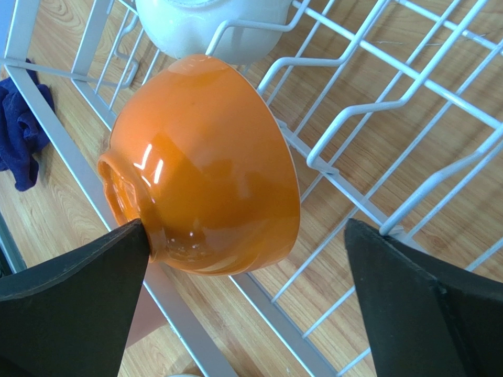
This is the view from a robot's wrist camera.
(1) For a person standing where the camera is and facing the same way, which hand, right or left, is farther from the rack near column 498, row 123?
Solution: Left.
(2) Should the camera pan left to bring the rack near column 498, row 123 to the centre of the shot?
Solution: No.
